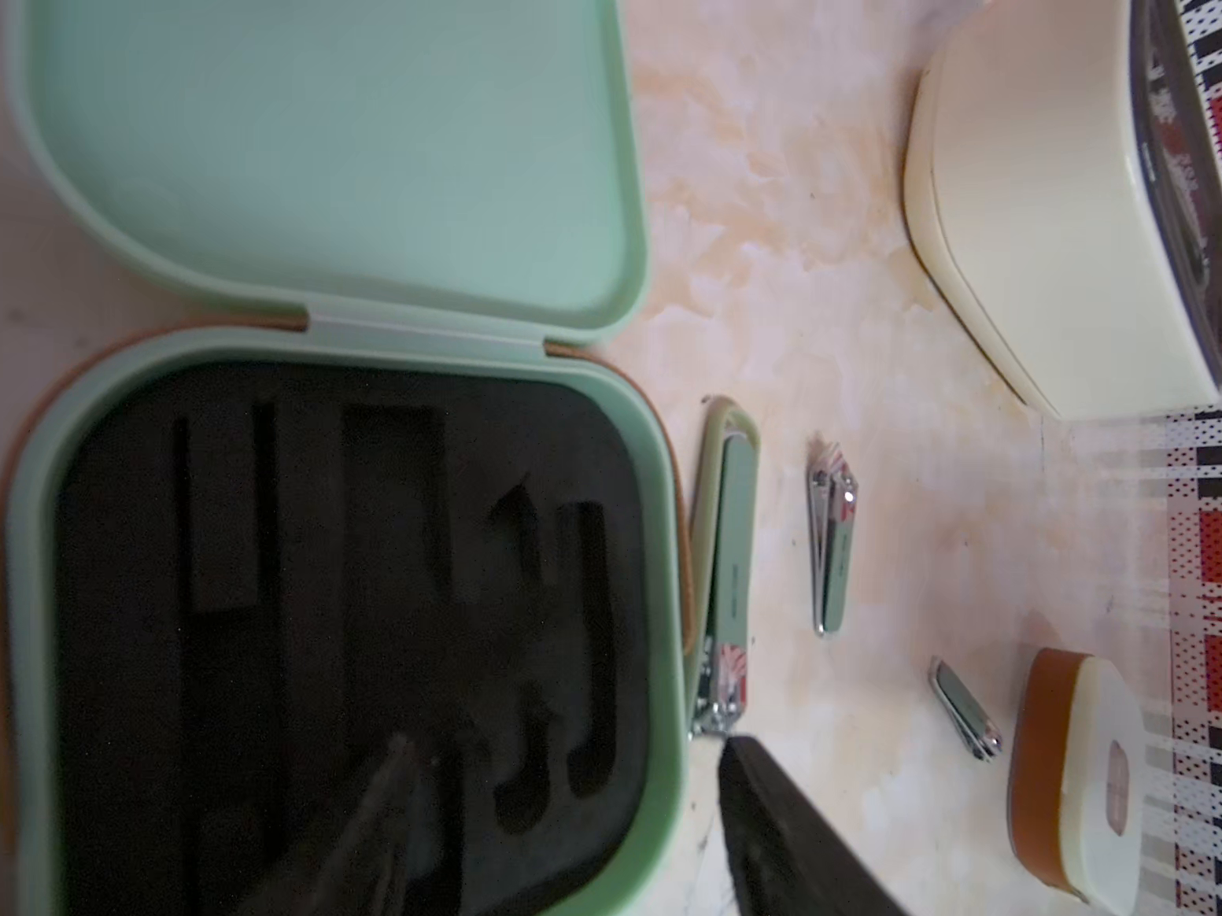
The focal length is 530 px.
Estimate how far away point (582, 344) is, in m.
0.121
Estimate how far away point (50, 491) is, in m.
0.066
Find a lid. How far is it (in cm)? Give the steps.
Location: (386, 152)
Endpoints: (42, 170), (637, 170)
Size in the image = 637 - 42 = 595 px
Physical size ≈ 11.3 cm
Depth = focal length × physical size / size in the image = 530 × 11.3 / 595 = 10.1 cm
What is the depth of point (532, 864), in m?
0.099
